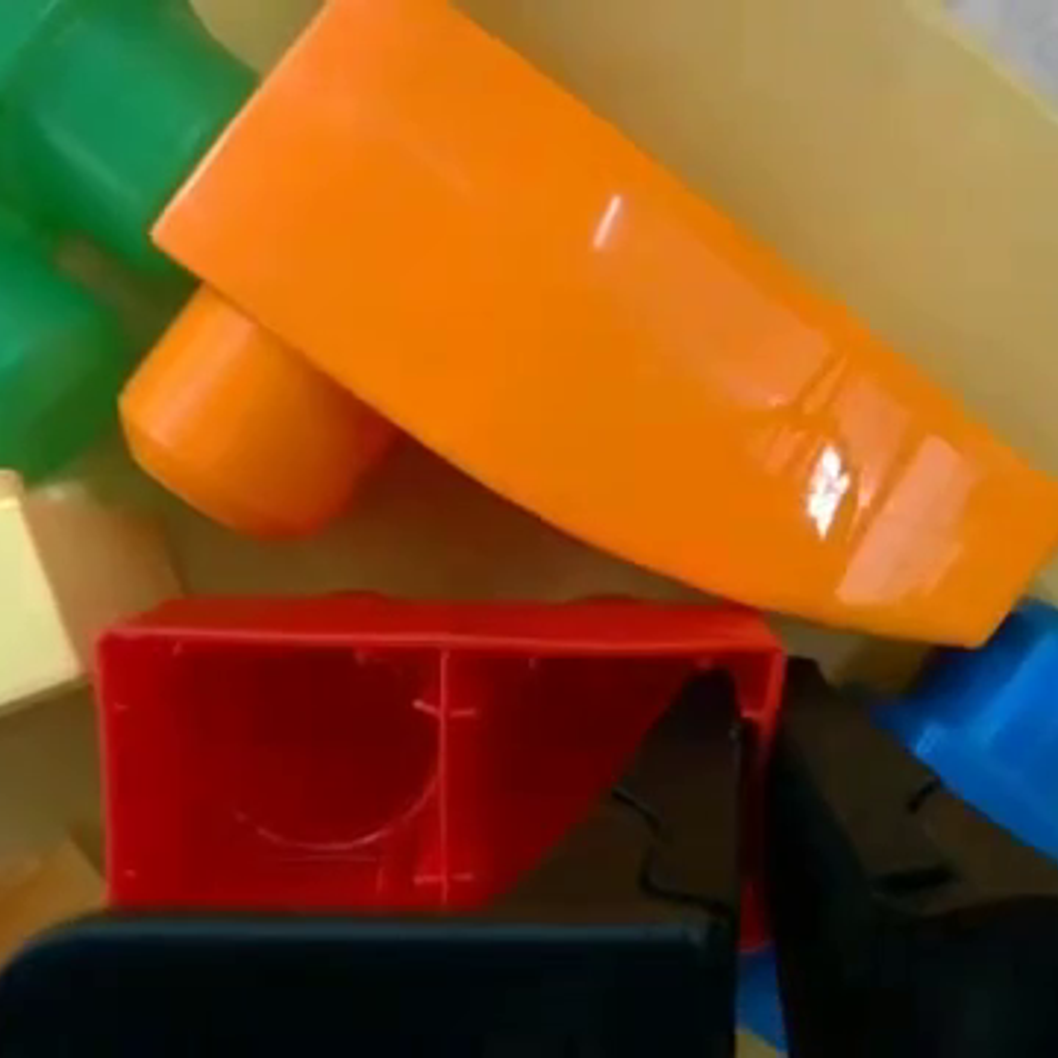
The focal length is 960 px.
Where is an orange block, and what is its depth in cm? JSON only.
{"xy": [448, 248], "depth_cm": 9.5}
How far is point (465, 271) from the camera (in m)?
0.096
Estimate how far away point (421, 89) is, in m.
0.095
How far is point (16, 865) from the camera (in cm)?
11.6
